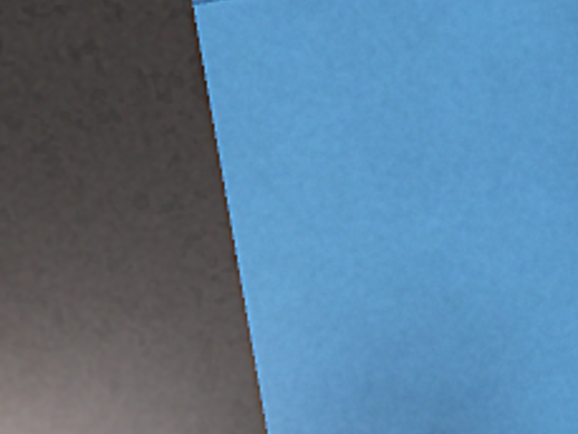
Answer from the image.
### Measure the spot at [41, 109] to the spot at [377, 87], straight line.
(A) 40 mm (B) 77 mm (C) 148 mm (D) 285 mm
B

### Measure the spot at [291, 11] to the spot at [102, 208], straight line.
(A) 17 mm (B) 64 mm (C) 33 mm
B

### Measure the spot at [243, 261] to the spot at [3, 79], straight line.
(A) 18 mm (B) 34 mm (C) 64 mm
C

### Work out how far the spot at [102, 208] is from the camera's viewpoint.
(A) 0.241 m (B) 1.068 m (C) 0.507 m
A

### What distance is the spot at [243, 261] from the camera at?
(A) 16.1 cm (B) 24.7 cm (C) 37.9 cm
B

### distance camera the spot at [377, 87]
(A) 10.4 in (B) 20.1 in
A

